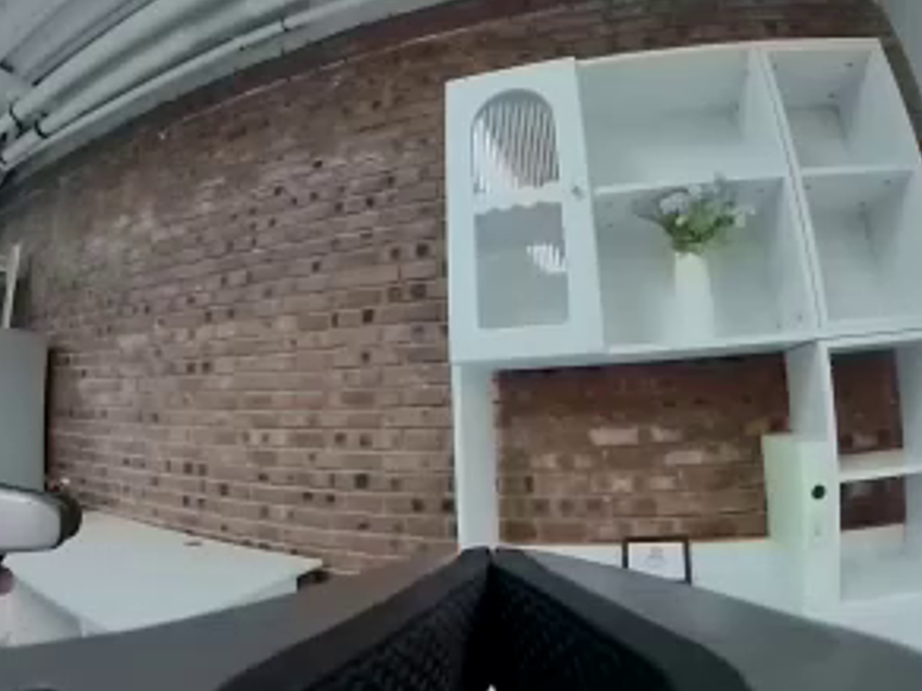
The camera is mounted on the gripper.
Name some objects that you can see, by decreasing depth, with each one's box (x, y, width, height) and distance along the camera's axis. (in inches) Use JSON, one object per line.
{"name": "white shelf cabinet", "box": [578, 44, 208, 148], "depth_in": 47.0}
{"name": "white shelf cabinet", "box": [594, 177, 224, 176], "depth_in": 41.9}
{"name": "white shelf cabinet", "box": [764, 41, 155, 133], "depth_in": 41.0}
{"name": "white shelf cabinet", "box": [445, 60, 158, 303], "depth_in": 38.4}
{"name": "white vase with flowers", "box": [641, 177, 114, 164], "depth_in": 34.7}

